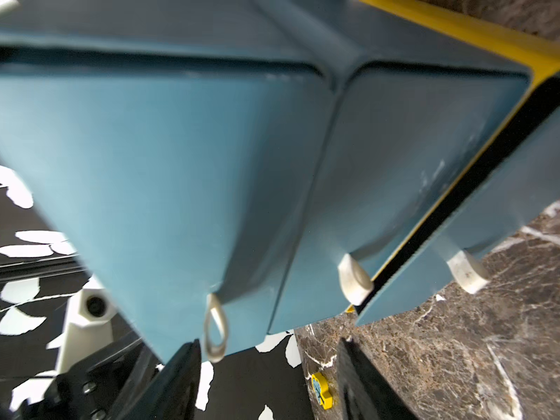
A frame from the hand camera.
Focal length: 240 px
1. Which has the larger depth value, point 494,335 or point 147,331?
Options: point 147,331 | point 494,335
point 494,335
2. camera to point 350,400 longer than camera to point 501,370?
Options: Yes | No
No
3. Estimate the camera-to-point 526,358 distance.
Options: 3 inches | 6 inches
6 inches
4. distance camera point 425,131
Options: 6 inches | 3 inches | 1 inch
3 inches
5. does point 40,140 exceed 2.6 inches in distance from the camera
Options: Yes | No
No
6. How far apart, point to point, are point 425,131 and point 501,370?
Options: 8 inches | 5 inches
8 inches
